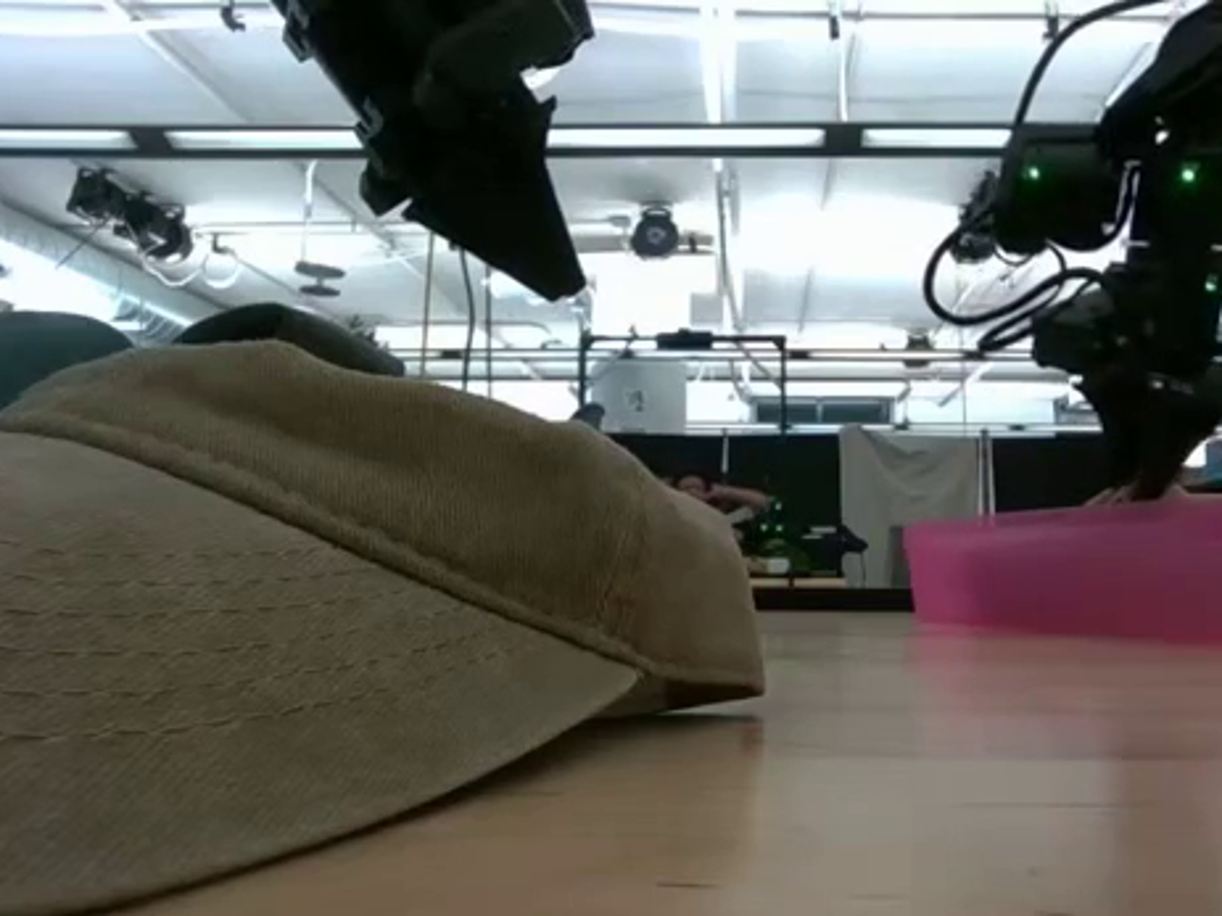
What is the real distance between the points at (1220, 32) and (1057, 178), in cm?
10.4
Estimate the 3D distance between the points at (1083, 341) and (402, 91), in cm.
35.3
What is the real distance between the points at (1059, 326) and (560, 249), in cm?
27.6
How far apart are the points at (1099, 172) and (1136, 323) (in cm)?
9.9
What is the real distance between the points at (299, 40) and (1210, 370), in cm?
45.3
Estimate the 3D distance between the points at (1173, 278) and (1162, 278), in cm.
0.6
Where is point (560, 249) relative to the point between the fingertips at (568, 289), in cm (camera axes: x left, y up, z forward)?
-0.1, 1.2, -2.3
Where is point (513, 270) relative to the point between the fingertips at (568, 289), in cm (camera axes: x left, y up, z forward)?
2.5, 0.8, -0.2
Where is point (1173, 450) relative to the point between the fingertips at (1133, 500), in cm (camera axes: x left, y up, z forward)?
-1.0, 3.1, -3.0
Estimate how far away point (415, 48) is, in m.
0.275
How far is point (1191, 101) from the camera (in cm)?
47.5
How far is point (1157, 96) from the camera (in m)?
0.471
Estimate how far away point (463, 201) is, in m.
0.342
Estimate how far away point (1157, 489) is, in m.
0.529
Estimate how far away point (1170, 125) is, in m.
0.512
